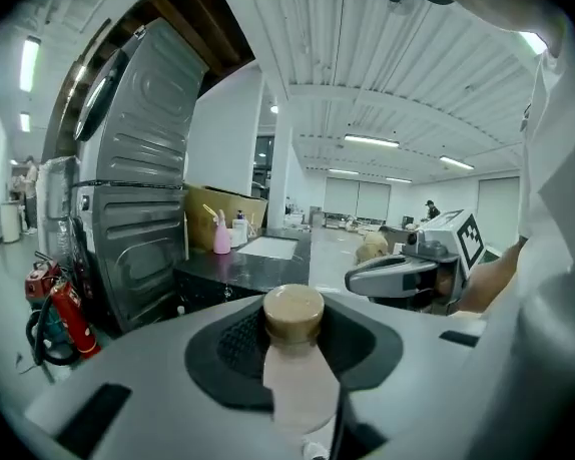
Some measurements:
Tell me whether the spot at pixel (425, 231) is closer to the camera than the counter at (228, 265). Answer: Yes
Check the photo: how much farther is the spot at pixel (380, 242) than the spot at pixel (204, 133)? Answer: Around 1.11 meters
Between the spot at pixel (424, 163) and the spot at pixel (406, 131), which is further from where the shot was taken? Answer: The spot at pixel (424, 163)
